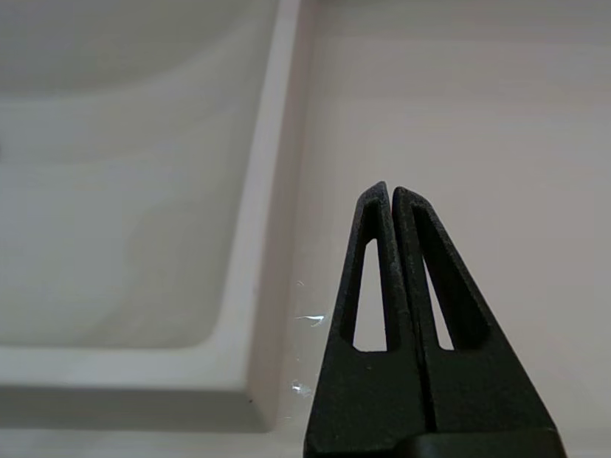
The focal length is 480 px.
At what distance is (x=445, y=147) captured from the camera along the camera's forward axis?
1.041 ft

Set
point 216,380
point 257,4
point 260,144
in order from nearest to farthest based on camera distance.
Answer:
point 216,380 → point 260,144 → point 257,4

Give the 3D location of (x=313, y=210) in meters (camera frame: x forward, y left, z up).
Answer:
(0.301, -0.006, 0.012)

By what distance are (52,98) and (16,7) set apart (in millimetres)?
75

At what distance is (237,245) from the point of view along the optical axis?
23.3cm

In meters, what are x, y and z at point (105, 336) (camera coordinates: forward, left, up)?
(0.309, 0.122, -0.066)

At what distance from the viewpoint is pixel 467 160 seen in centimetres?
31.0

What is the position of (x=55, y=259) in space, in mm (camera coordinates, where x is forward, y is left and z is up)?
(350, 172, -21)

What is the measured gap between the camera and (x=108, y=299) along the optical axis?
0.324m

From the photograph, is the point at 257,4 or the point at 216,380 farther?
the point at 257,4

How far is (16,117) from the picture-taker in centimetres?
44.4

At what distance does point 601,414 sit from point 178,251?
0.858ft

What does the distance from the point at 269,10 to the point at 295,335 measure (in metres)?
0.241

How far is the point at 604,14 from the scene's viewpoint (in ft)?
1.258

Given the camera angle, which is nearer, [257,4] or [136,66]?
[257,4]

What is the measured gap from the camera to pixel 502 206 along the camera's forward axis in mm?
289

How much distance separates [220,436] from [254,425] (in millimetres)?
22

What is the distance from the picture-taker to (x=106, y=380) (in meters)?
0.202

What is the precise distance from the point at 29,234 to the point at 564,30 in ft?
1.481

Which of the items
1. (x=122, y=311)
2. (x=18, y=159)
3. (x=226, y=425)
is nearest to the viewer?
(x=226, y=425)

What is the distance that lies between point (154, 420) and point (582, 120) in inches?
12.99

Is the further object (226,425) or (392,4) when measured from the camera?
(392,4)

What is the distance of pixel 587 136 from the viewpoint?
313 millimetres
